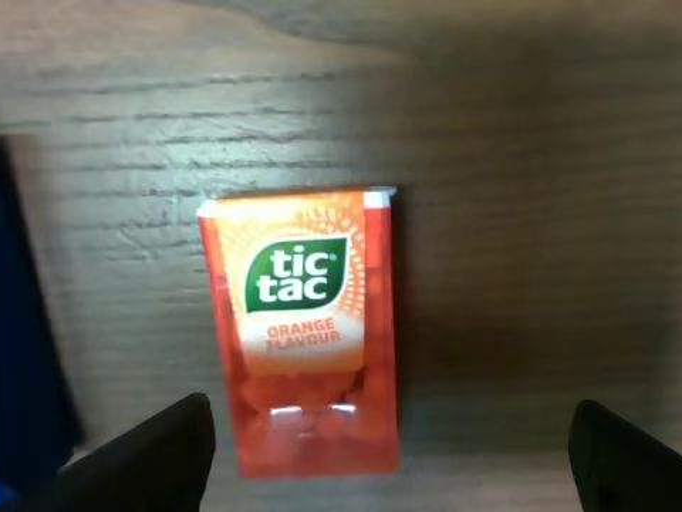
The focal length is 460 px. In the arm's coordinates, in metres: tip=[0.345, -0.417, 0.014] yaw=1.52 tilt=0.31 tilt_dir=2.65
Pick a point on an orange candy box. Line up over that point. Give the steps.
Orange candy box: pixel (307, 327)
Where the gripper would land: (381, 410)
Offset right in the image: about -0.015 m
Offset up in the image: about 0.020 m
Image right, in the arm's axes = (cos(yaw), sin(yaw)) = (cos(1.52), sin(1.52)) = (0.051, 0.999)
Image up, in the arm's axes = (-sin(yaw), cos(yaw)) = (-0.999, 0.051)
Move = offset right * image right + offset up * image up = -0.015 * (0.051, 0.999) + 0.020 * (-0.999, 0.051) = (-0.021, -0.014) m
Goal = tip + move = (0.345, -0.417) + (-0.021, -0.014) = (0.324, -0.431) m
Length of the move = sqrt((-0.021)^2 + (-0.014)^2) = 0.025 m
Lined up to begin with (within 0.02 m)? 0.025 >= 0.02, so no
